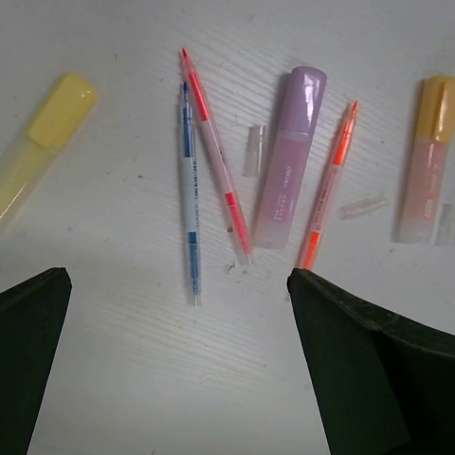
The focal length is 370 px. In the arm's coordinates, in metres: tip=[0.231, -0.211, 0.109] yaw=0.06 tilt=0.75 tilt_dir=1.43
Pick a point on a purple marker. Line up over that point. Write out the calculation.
Purple marker: at (307, 81)
Going straight down, the gripper lands at: (157, 233)
Offset right in the image ≈ 0.094 m
Offset up in the image ≈ 0.096 m
Image right, in the arm's axes = (cos(yaw), sin(yaw)) = (cos(0.06), sin(0.06)) = (0.998, 0.060)
Image up, in the arm's axes = (-sin(yaw), cos(yaw)) = (-0.060, 0.998)
Move = offset right × image right + offset up × image up = 0.094 × (0.998, 0.060) + 0.096 × (-0.060, 0.998) = (0.088, 0.101) m
Goal = tip + move = (0.231, -0.211) + (0.088, 0.101) = (0.319, -0.110) m
Distance to move = √(0.088² + 0.101²) = 0.134 m
Already lined up (within 0.02 m)? 0.134 ≥ 0.02, so no
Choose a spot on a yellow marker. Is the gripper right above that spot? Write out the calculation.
Yellow marker: at (21, 168)
Going straight down, the gripper lands at: (157, 233)
Offset right in the image ≈ -0.080 m
Offset up in the image ≈ 0.044 m
Image right, in the arm's axes = (cos(yaw), sin(yaw)) = (cos(0.06), sin(0.06)) = (0.998, 0.060)
Image up, in the arm's axes = (-sin(yaw), cos(yaw)) = (-0.060, 0.998)
Move = offset right × image right + offset up × image up = -0.080 × (0.998, 0.060) + 0.044 × (-0.060, 0.998) = (-0.082, 0.039) m
Goal = tip + move = (0.231, -0.211) + (-0.082, 0.039) = (0.149, -0.172) m
Distance to move = √((-0.082)² + 0.039²) = 0.091 m
Lined up (within 0.02 m)? 0.091 ≥ 0.02, so no
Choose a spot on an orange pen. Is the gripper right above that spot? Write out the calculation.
Orange pen: at (328, 189)
Going straight down, the gripper lands at: (157, 233)
Offset right in the image ≈ 0.119 m
Offset up in the image ≈ 0.028 m
Image right, in the arm's axes = (cos(yaw), sin(yaw)) = (cos(0.06), sin(0.06)) = (0.998, 0.060)
Image up, in the arm's axes = (-sin(yaw), cos(yaw)) = (-0.060, 0.998)
Move = offset right × image right + offset up × image up = 0.119 × (0.998, 0.060) + 0.028 × (-0.060, 0.998) = (0.117, 0.035) m
Goal = tip + move = (0.231, -0.211) + (0.117, 0.035) = (0.348, -0.176) m
Distance to move = √(0.117² + 0.035²) = 0.122 m
Lined up (within 0.02 m)? 0.122 ≥ 0.02, so no
